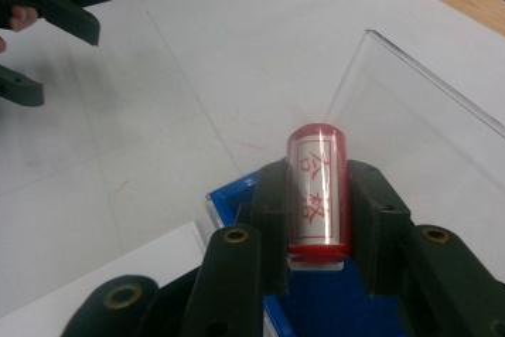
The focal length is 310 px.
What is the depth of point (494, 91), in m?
0.26
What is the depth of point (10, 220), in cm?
21.3
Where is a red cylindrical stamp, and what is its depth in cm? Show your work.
Position in the image: (317, 170)
Edge pixels: (317, 123), (319, 262)
Size in the image = sqrt((319 - 317)**2 + (262 - 123)**2) = 139 px
True size ~ 4.5 cm
Distance = focal length * true size / size in the image = 310 * 4.5 / 139 = 10.0 cm
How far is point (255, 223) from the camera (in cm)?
7.7
